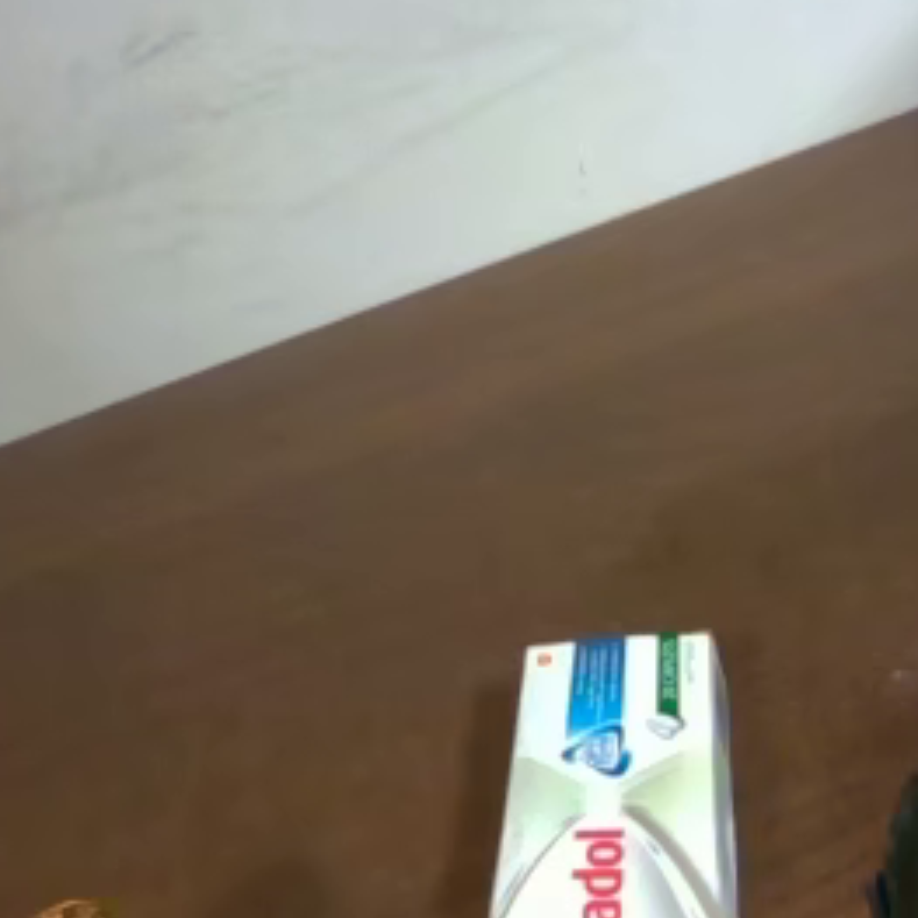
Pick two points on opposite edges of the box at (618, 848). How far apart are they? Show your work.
True span ≈ 5.1 cm
Endpoints: (500, 848), (731, 848)
Span in the image = 731 − 500 = 231 px
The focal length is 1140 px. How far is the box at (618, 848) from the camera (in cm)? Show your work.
Distance from the camera = focal length × true span / span in the image = 1140 × 5.1 / 231 = 25.2 cm
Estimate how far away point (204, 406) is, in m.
0.597
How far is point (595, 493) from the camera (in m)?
0.415
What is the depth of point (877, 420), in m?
0.395
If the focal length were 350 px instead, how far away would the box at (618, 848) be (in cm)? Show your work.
Distance from the camera = focal length × true span / span in the image = 350 × 5.1 / 231 = 7.7 cm
